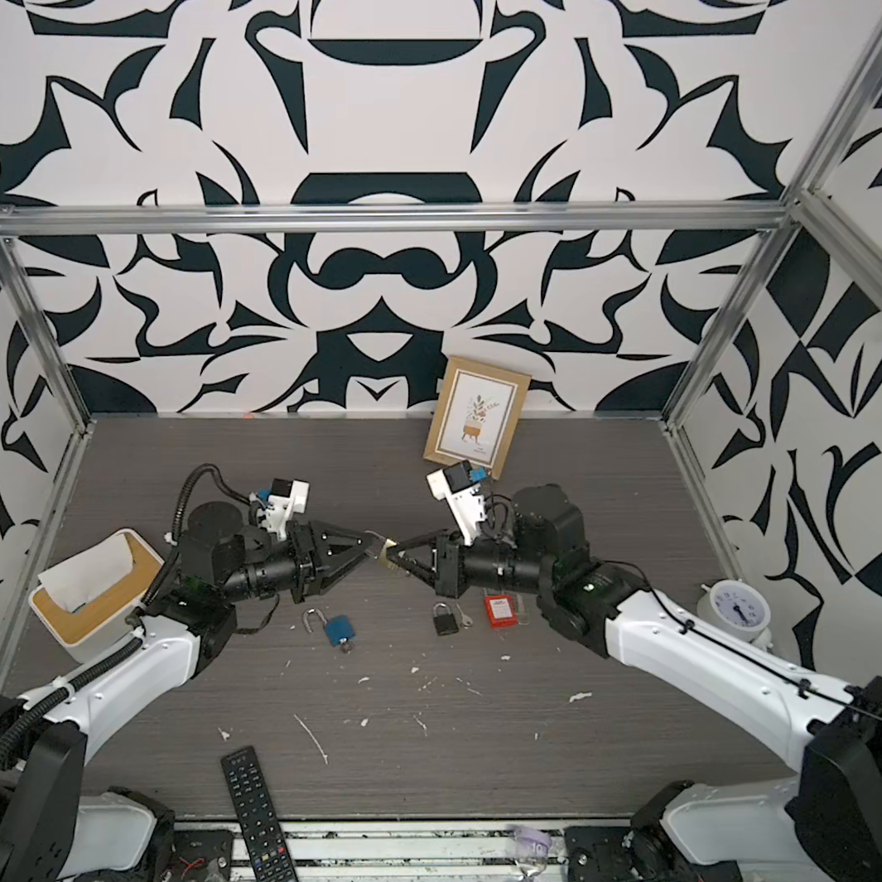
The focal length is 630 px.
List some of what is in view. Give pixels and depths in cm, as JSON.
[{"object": "black padlock", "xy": [445, 621], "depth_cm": 96.3}, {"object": "red padlock", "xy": [500, 610], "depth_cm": 96.1}, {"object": "blue padlock", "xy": [339, 630], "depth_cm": 95.2}, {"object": "black remote control", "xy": [275, 869], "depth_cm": 73.6}, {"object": "white alarm clock", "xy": [735, 606], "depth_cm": 94.8}]
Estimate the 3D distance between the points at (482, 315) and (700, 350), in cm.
41.8
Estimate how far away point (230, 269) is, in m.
1.046
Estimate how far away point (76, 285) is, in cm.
105.7
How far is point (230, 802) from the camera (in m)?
0.794
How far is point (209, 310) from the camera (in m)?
1.098
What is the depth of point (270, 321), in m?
1.129
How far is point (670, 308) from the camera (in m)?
1.113
